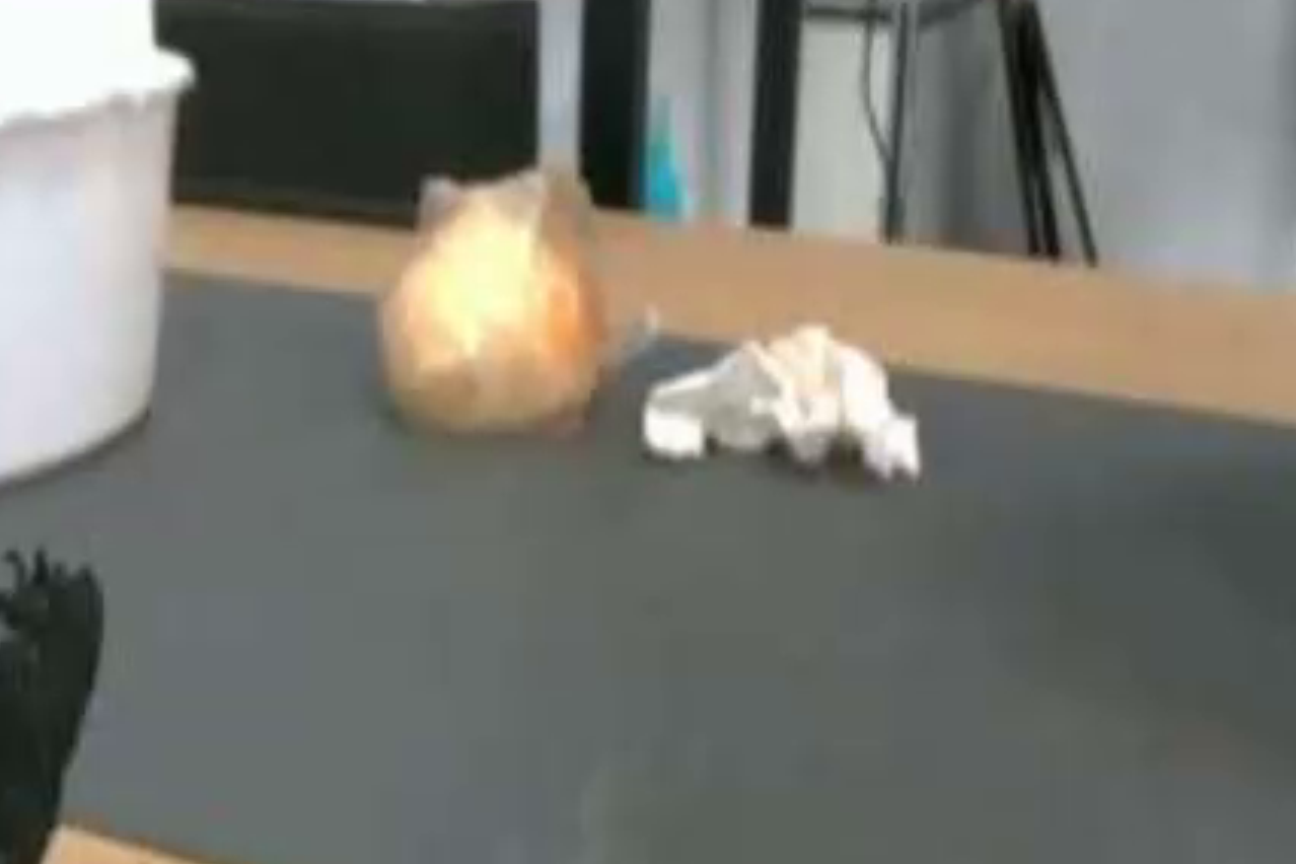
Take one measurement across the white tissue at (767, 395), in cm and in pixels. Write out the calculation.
Actual size ≈ 8.2 cm
Edges: (657, 386), (894, 406)
Size in pixels = √((894 − 657)² + (406 − 386)²) = 238 px
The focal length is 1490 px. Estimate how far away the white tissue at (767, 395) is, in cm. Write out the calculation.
Distance = focal length × actual size ÷ size in pixels = 1490 × 8.2 ÷ 238 = 51.3 cm
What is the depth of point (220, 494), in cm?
48.3
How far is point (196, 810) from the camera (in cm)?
32.8
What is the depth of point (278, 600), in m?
0.417
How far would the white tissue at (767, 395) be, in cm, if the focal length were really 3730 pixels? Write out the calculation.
Distance = focal length × actual size ÷ size in pixels = 3730 × 8.2 ÷ 238 = 128.5 cm
